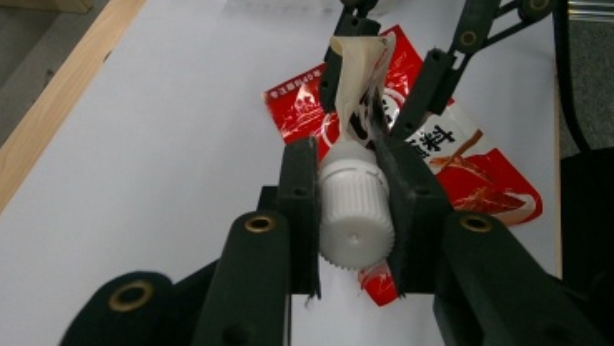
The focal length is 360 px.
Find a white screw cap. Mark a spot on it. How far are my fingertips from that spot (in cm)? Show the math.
Where the fingertips would meet: pixel (341, 166), depth ≈ 11.2 cm
White screw cap: pixel (355, 223), depth ≈ 8.3 cm
Forward = object depth − fingertip depth = 8.3 − 11.2 = -2.9 cm
Right of the fingertips ≈ 0.0 cm
Down from the fingertips ≈ 1.1 cm
Straight-line distance = √(forward² + right² + down²) = √((-2.9)² + 0.0² + 1.1²) = 3.1 cm
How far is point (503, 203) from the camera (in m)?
0.265
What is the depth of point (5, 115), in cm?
129.5
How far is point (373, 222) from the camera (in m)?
0.083
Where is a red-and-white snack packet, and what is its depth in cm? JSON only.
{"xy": [488, 188], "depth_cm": 26.8}
